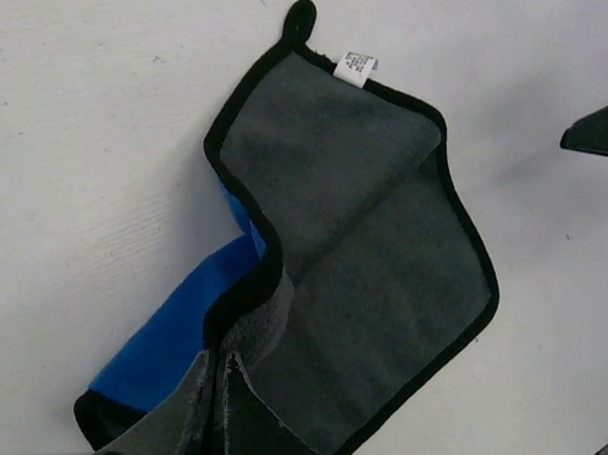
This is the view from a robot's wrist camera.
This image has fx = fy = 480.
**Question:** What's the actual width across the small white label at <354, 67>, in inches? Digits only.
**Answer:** 0.9

